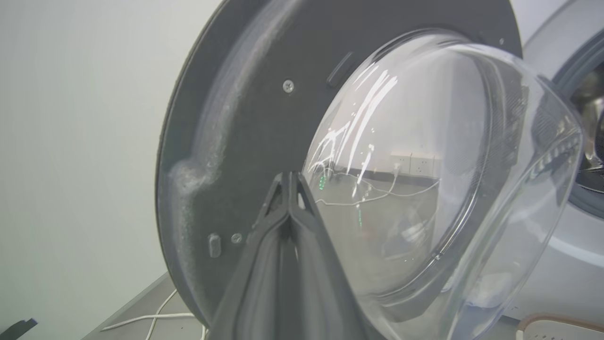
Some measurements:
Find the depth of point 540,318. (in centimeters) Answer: 43.5 cm
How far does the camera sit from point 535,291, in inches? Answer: 17.0 in
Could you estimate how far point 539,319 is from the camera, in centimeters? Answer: 43.4 cm
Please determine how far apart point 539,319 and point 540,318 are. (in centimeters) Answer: 0.4 cm
